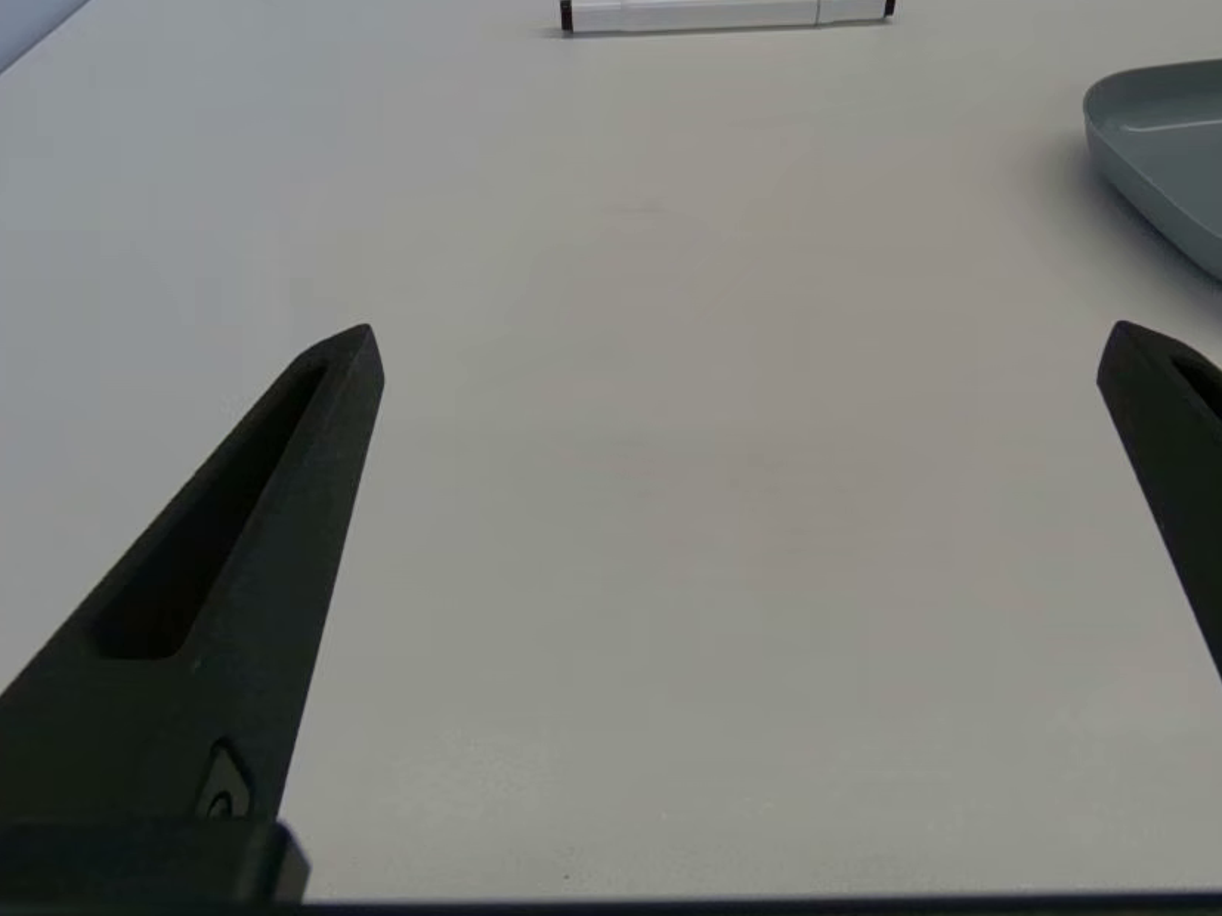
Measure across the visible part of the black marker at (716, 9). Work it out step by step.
Real size ≈ 15.2 cm
Endpoints: (560, 16), (895, 3)
Size in pixels = sqrt((895 - 560)^2 + (16 - 3)^2) = 335 px
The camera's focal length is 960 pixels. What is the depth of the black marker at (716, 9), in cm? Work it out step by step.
Distance = focal length * real size / size in pixels = 960 * 15.2 / 335 = 43.6 cm
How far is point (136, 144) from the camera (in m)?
0.354
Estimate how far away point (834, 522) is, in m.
0.223
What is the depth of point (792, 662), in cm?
19.7
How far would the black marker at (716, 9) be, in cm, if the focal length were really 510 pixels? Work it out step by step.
Distance = focal length * real size / size in pixels = 510 * 15.2 / 335 = 23.1 cm
